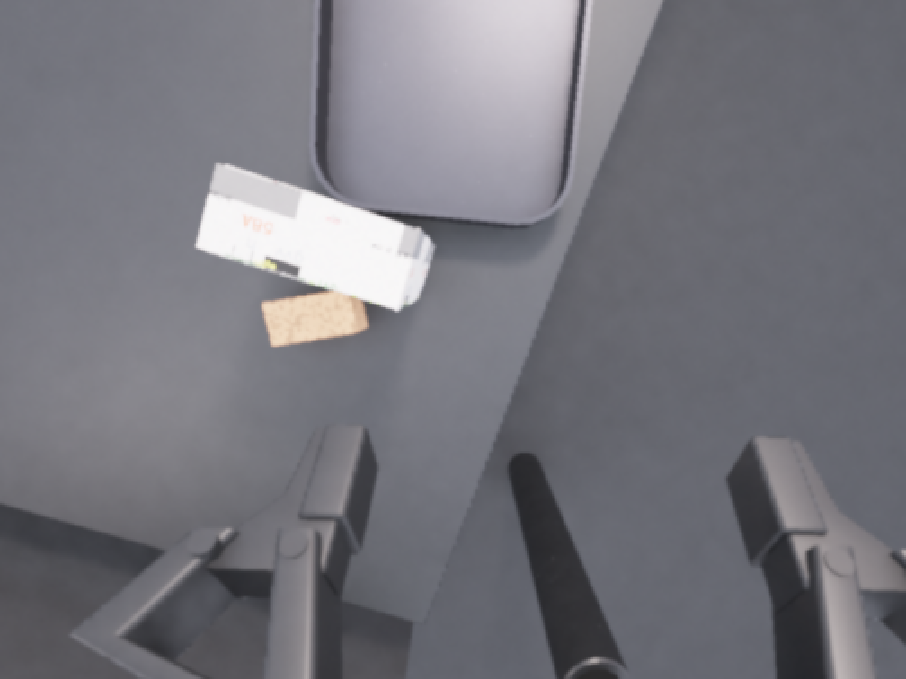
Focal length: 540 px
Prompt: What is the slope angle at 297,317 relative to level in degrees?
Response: roughly 0°

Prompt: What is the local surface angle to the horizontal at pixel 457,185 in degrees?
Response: roughly 0°

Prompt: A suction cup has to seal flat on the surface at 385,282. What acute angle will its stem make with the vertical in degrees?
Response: roughly 0°

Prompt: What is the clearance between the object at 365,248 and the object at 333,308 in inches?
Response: roughly 0.3 inches

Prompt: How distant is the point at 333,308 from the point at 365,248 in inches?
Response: roughly 6.3 inches

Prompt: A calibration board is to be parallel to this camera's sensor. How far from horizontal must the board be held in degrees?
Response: roughly 7°

